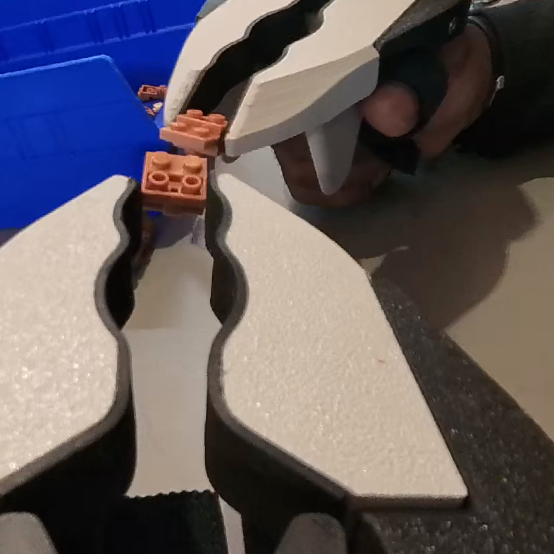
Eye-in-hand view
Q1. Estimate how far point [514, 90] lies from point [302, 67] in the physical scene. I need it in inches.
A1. Estimated: 6.2 in.

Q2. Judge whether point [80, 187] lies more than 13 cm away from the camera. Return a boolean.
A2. True

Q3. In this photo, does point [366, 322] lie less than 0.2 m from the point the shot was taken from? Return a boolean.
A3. True

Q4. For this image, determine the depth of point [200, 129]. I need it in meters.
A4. Roughly 0.162 m from the viewpoint.

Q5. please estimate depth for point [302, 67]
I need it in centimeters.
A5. The depth is 17.1 cm.

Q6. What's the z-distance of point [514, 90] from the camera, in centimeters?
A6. Close to 28.8 cm.

